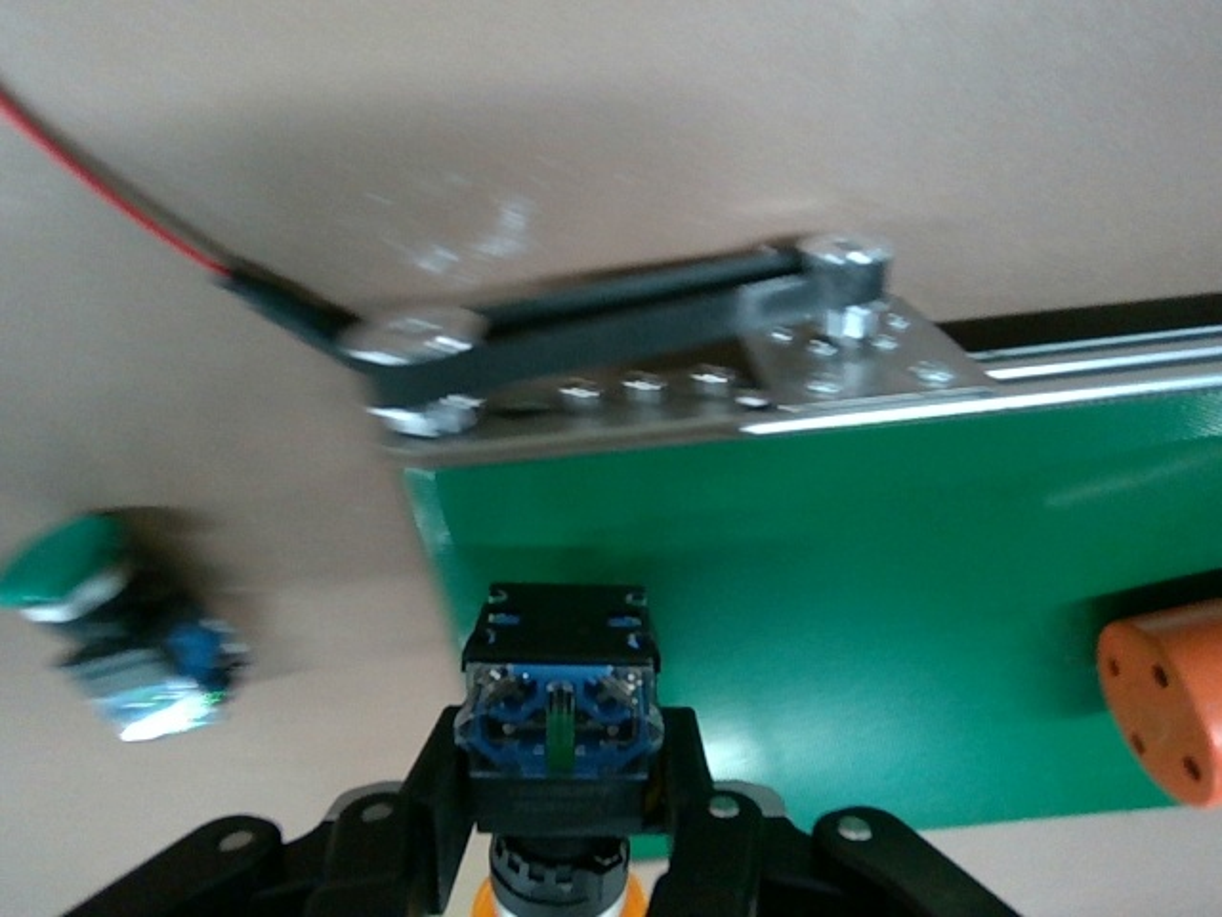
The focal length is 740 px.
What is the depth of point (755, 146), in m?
0.193
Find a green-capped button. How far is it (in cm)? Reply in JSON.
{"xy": [105, 612], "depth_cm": 23.6}
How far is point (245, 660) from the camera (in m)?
0.282
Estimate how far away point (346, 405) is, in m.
0.229
